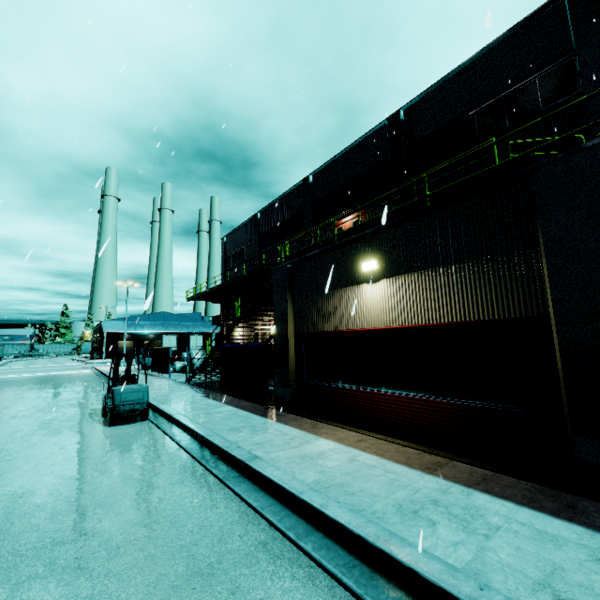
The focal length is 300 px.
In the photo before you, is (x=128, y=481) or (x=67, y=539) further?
(x=128, y=481)

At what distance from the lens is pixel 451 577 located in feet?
8.81

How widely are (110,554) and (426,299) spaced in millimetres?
6566

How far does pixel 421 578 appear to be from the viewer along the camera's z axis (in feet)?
9.04

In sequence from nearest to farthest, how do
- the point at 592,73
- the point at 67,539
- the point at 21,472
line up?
the point at 67,539
the point at 21,472
the point at 592,73

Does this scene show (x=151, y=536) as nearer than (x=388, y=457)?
Yes

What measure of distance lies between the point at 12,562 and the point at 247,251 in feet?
95.0

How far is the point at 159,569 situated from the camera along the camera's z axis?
10.8ft

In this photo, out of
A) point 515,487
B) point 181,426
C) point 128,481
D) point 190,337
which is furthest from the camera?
point 190,337

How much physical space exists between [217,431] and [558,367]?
7101mm

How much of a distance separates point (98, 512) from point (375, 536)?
13.3ft

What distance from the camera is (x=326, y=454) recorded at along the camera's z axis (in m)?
5.81

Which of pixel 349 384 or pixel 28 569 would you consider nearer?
pixel 28 569

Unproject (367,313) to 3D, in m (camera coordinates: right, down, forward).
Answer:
(1.75, 0.35, 7.83)

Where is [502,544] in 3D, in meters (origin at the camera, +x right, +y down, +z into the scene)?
(2.12, 2.56, 3.14)

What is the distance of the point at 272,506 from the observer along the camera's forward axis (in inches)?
172

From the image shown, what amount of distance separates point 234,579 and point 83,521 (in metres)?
2.65

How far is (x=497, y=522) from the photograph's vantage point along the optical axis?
351 cm

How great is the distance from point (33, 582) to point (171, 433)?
5.11 meters

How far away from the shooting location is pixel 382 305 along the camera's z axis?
7.45 meters

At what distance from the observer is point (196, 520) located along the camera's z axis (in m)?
4.19

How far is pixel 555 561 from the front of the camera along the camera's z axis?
2.88 m

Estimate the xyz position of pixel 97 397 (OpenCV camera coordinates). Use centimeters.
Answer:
(-1012, 489, 1496)
